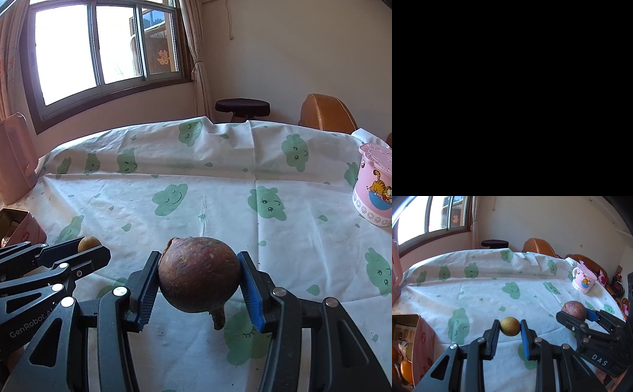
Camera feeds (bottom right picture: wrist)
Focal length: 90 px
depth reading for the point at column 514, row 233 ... 1835 millimeters.
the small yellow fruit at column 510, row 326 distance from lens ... 106 millimeters.
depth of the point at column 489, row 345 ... 70 millimeters.
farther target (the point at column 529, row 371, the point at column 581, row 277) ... The point at column 581, row 277.
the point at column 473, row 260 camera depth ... 246 millimeters.
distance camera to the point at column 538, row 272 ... 291 millimeters.
